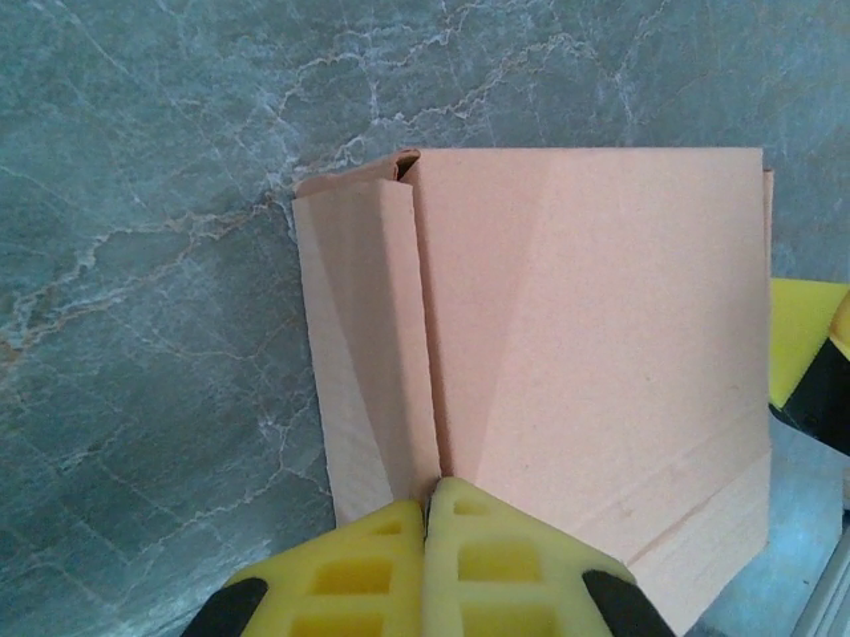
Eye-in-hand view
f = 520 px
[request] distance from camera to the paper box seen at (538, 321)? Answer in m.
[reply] The depth is 0.112 m.
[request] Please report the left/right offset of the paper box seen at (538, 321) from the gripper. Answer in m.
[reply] Close to 0.024 m right.
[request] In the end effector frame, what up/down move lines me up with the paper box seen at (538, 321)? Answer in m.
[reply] Moving 0.023 m up aligns it.
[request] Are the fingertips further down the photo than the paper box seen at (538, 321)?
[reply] Yes.
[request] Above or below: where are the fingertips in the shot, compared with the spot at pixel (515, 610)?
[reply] The fingertips appear above the spot at pixel (515, 610) in the shot.
